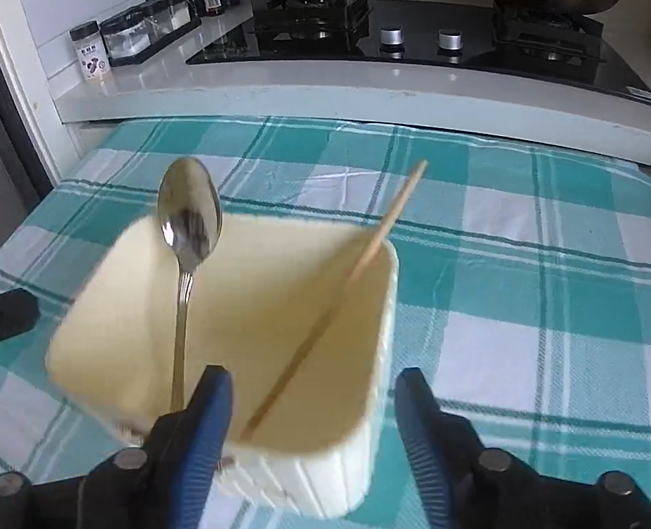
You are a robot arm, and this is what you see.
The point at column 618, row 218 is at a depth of 39 cm.
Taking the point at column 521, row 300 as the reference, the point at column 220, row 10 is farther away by 56 cm.
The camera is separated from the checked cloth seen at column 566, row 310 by 32 cm.
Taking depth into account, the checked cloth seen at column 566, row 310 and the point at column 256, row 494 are 28 cm apart.
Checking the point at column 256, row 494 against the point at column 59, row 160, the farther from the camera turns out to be the point at column 59, row 160.
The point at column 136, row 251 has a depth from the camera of 24 cm.
